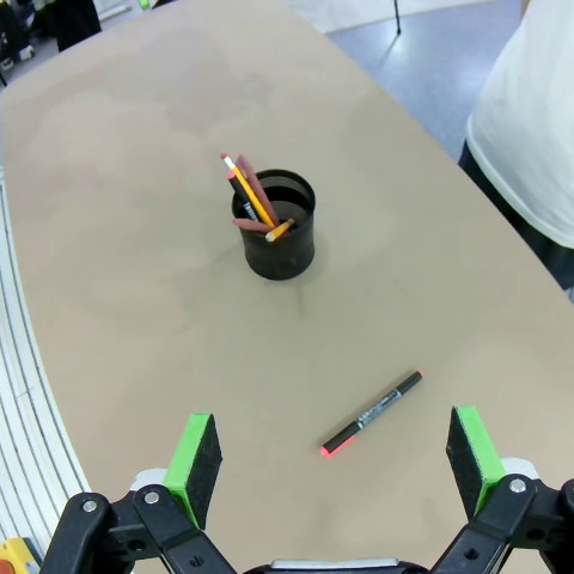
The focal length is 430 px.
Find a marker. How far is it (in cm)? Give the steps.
Pixel: (346, 435)
Opposite edges: (322, 455), (422, 373)
Apparent size = sqrt((422 - 322)^2 + (455 - 373)^2) = 129 px
Actual size: about 13.4 cm
Distance = focal length * actual size / apparent size = 430 * 13.4 / 129 = 44.7 cm
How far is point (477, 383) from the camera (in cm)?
45.2
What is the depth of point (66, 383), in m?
0.434
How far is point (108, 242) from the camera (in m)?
0.506
